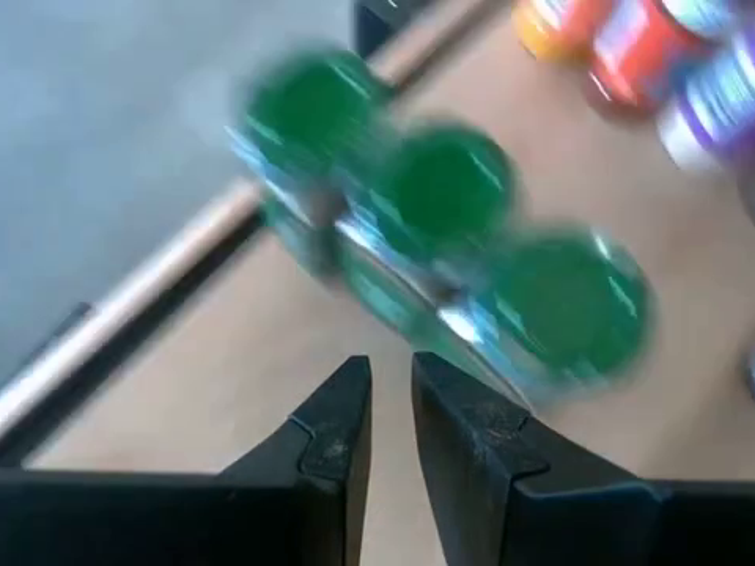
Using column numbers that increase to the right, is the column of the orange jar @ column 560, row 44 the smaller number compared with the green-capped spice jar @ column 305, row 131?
No

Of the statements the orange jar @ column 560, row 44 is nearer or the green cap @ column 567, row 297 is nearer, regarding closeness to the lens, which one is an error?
The orange jar is nearer

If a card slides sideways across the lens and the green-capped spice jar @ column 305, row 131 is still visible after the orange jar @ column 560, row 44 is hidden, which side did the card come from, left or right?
Right

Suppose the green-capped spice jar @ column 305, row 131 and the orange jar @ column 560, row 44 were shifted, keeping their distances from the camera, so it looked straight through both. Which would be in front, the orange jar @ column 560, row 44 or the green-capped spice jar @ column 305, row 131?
The green-capped spice jar

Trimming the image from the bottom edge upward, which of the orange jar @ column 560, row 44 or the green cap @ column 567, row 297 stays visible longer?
The orange jar

